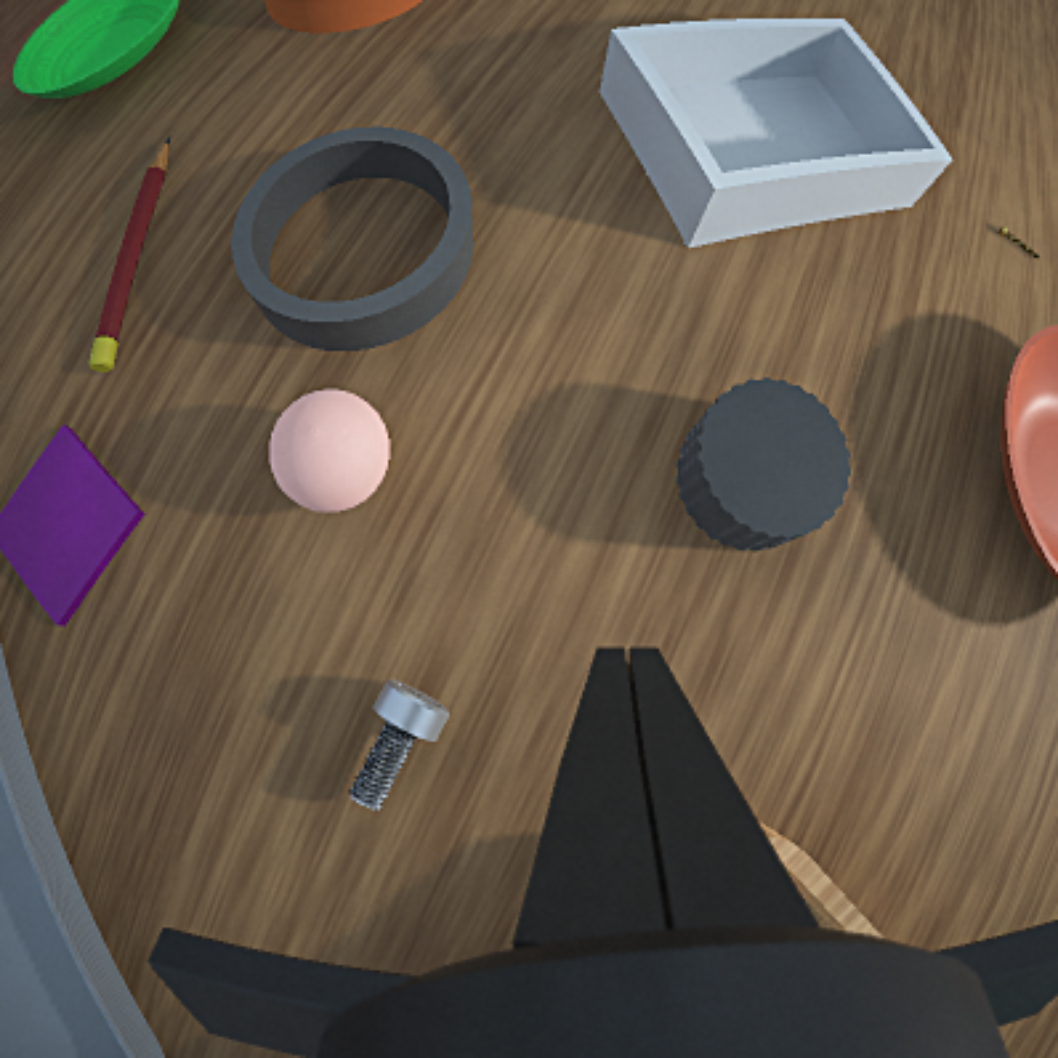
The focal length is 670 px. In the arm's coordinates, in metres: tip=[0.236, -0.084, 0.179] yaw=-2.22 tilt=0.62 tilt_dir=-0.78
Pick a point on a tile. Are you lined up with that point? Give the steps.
Tile: pixel (65, 525)
Where the gripper would land if lowered vertically: (574, 661)
Offset right in the picture ≈ -0.196 m
Offset up in the picture ≈ 0.037 m
Picture right, in the arm's axes = (cos(yaw), sin(yaw)) = (cos(-2.22), sin(-2.22)) = (-0.605, -0.797)
Picture up, in the arm's axes = (-sin(yaw), cos(yaw)) = (0.797, -0.605)
Move = offset right × picture right + offset up × picture up = -0.196 × (-0.605, -0.797) + 0.037 × (0.797, -0.605) = (0.148, 0.134) m
Target = tip + move = (0.236, -0.084) + (0.148, 0.134) = (0.384, 0.050) m
Length of the move = √(0.148² + 0.134²) = 0.200 m
Lined up (within 0.02 m)? 0.200 ≥ 0.02, so no
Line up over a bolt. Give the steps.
Bolt: pixel (397, 737)
Where the gripper would land if lowered vertically: (574, 661)
Offset right in the picture ≈ -0.056 m
Offset up in the picture ≈ -0.027 m
Picture right, in the arm's axes = (cos(yaw), sin(yaw)) = (cos(-2.22), sin(-2.22)) = (-0.605, -0.797)
Picture up, in the arm's axes = (-sin(yaw), cos(yaw)) = (0.797, -0.605)
Move = offset right × picture right + offset up × picture up = -0.056 × (-0.605, -0.797) + (-0.027) × (0.797, -0.605) = (0.012, 0.061) m
Target = tip + move = (0.236, -0.084) + (0.012, 0.061) = (0.248, -0.023) m
Length of the move = √(0.012² + 0.061²) = 0.062 m
Already lined up (within 0.02 m)? 0.062 ≥ 0.02, so no
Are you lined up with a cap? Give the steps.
Cap: pixel (764, 466)
Where the gripper would land if lowered vertically: (574, 661)
Offset right in the picture ≈ 0.057 m
Offset up in the picture ≈ 0.062 m
Picture right, in the arm's axes = (cos(yaw), sin(yaw)) = (cos(-2.22), sin(-2.22)) = (-0.605, -0.797)
Picture up, in the arm's axes = (-sin(yaw), cos(yaw)) = (0.797, -0.605)
Move = offset right × picture right + offset up × picture up = 0.057 × (-0.605, -0.797) + 0.062 × (0.797, -0.605) = (0.015, -0.083) m
Target = tip + move = (0.236, -0.084) + (0.015, -0.083) = (0.251, -0.167) m
Length of the move = √(0.015² + (-0.083)²) = 0.084 m
Lined up (within 0.02 m)? 0.084 ≥ 0.02, so no
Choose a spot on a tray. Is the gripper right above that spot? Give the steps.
Tray: pixel (766, 118)
Where the gripper would land if lowered vertically: (574, 661)
Offset right in the picture ≈ 0.087 m
Offset up in the picture ≈ 0.248 m
Picture right, in the arm's axes = (cos(yaw), sin(yaw)) = (cos(-2.22), sin(-2.22)) = (-0.605, -0.797)
Picture up, in the arm's axes = (-sin(yaw), cos(yaw)) = (0.797, -0.605)
Move = offset right × picture right + offset up × picture up = 0.087 × (-0.605, -0.797) + 0.248 × (0.797, -0.605) = (0.145, -0.219) m
Target = tip + move = (0.236, -0.084) + (0.145, -0.219) = (0.381, -0.303) m
Length of the move = √(0.145² + (-0.219)²) = 0.263 m
Lined up (within 0.02 m)? 0.263 ≥ 0.02, so no
